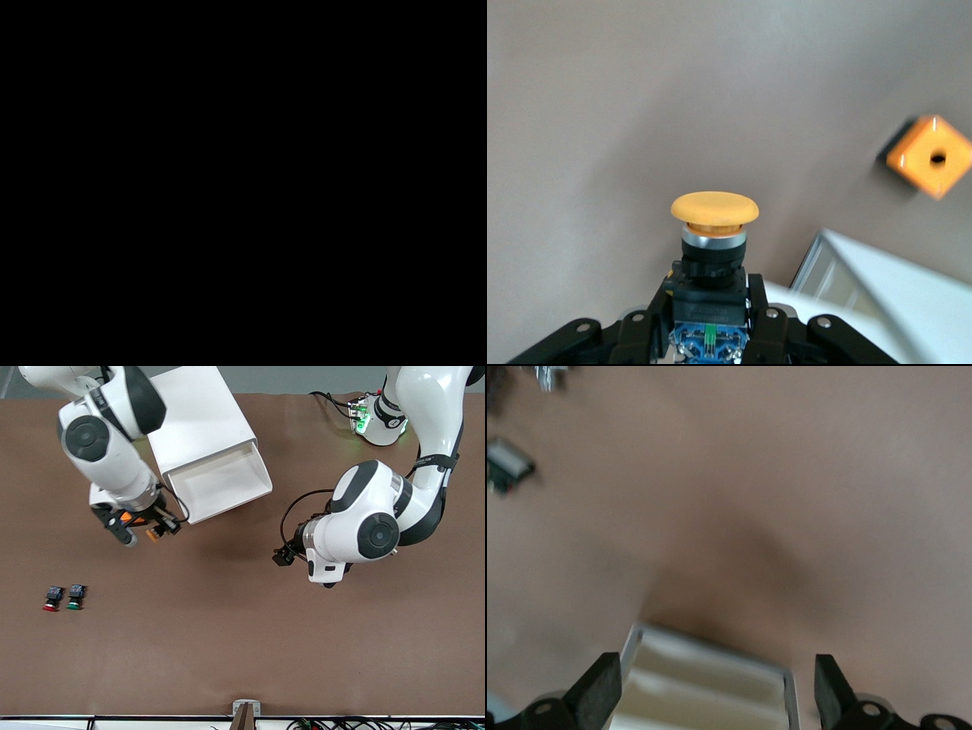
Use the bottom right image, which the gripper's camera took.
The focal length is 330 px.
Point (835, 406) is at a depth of 0.333 m.
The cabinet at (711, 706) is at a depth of 0.490 m.
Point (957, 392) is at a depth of 0.315 m.
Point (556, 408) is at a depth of 0.361 m.
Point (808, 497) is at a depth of 0.391 m.
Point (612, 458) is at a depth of 0.388 m.
